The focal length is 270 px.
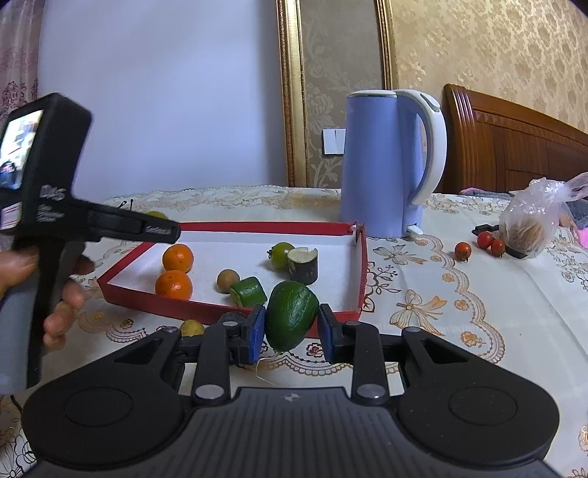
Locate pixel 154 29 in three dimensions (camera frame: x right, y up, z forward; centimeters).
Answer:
(-55.7, 88.1, 75.3)

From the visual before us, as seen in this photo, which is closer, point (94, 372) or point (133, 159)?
point (94, 372)

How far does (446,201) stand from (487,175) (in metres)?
0.54

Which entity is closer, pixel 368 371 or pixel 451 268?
pixel 368 371

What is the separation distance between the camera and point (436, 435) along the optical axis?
38mm

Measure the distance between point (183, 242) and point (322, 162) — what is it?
2.085 feet

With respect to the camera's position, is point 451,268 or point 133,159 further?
point 133,159

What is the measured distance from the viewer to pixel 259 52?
82.8 centimetres

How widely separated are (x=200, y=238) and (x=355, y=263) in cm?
25.1

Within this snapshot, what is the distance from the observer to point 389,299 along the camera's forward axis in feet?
0.93

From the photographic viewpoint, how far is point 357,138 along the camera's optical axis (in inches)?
15.28

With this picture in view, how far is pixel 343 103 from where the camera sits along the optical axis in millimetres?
841

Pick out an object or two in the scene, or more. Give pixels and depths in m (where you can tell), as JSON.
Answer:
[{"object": "dark green avocado-looking fruit", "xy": [291, 316], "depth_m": 0.131}, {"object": "green chunk", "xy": [251, 292], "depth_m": 0.271}, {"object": "counter", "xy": [459, 294], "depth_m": 0.273}, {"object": "small yellowish fruit", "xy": [192, 327], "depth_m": 0.218}, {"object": "plastic bag", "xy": [529, 221]}, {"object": "small brown fruit", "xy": [228, 281]}]

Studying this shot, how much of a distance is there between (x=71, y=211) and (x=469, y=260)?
43.7 centimetres

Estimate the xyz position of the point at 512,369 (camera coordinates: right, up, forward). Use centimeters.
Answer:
(19.8, -11.1, 16.7)

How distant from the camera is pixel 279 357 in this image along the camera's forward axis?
0.736 feet

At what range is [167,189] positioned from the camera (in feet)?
3.44

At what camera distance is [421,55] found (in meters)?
0.78
